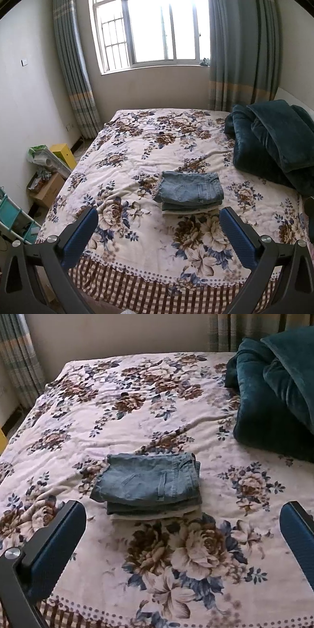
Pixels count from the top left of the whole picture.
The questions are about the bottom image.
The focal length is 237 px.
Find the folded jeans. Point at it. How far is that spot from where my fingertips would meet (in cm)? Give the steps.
Where the fingertips would meet: at (183, 501), depth: about 12.9 cm
Folded jeans: at (149, 482), depth: about 69.9 cm
Forward = object depth - fingertip depth = 69.9 - 12.9 = 57.0 cm
Right of the fingertips: about -9.4 cm
Down from the fingertips: about 10.2 cm
Straight-line distance = sqrt(forward^2 + right^2 + down^2) = sqrt(57.0^2 + (-9.4)^2 + 10.2^2) = 58.7 cm
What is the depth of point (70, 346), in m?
1.806
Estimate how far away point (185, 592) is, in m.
0.537
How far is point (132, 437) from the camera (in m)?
0.994
